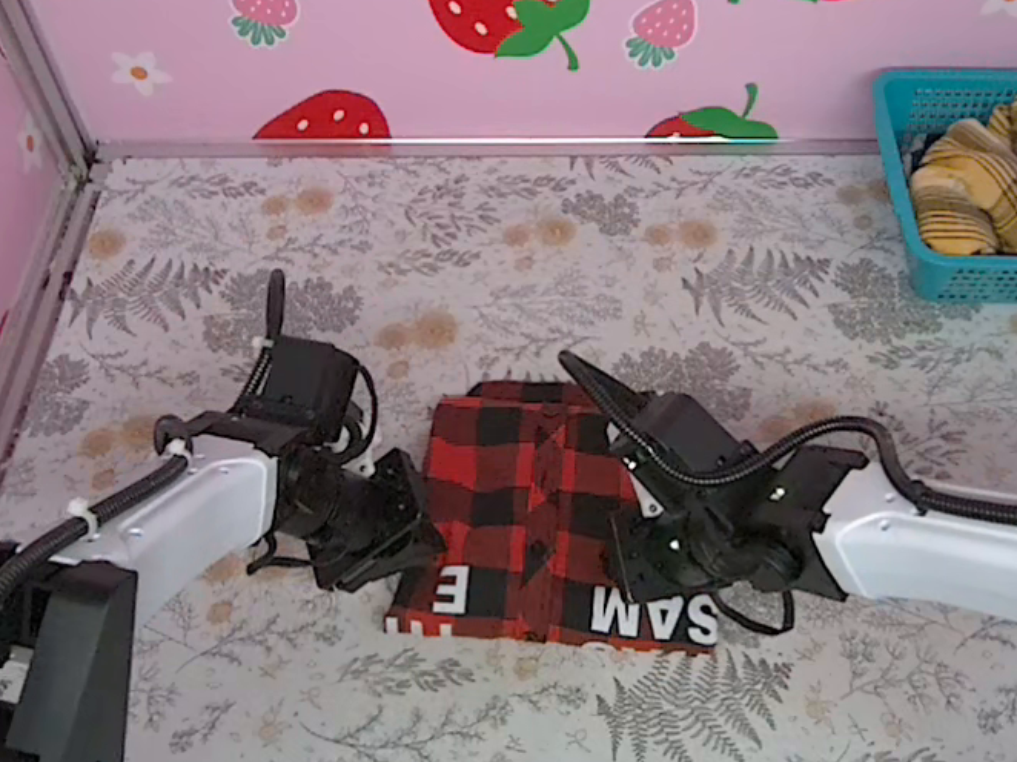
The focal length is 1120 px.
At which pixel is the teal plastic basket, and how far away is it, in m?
(1014, 189), 1.058 m
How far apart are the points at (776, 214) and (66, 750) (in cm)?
88.4
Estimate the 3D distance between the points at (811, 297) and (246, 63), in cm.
63.2
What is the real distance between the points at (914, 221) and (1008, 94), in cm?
23.9
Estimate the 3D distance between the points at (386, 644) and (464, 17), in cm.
60.9
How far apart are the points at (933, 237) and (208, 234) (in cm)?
71.6
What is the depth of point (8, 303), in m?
1.153
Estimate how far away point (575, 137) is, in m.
1.265
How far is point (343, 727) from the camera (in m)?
0.849
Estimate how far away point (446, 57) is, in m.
1.175
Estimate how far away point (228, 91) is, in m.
1.213
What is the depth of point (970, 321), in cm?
109.4
